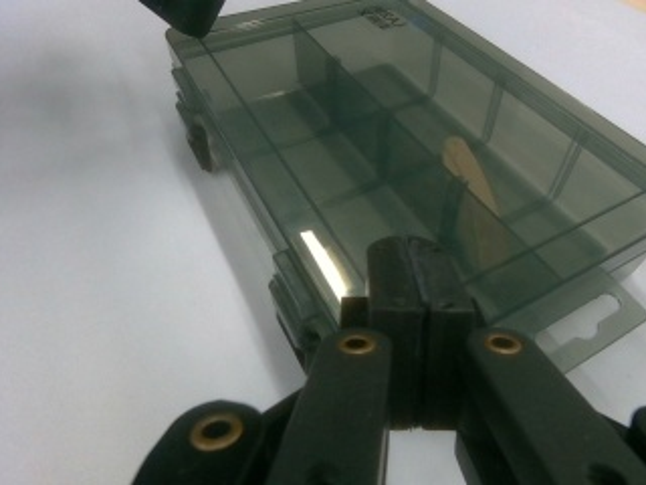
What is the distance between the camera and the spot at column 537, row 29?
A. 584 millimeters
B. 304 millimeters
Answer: B.
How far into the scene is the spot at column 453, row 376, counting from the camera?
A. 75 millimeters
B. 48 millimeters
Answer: A.
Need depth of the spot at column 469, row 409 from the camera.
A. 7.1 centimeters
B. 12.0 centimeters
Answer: A.
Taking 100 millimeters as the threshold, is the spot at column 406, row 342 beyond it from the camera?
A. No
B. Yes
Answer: A.
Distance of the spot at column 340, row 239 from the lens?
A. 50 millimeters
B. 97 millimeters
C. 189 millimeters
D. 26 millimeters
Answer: C.
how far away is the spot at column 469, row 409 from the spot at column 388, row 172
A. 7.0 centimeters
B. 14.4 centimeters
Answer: B.
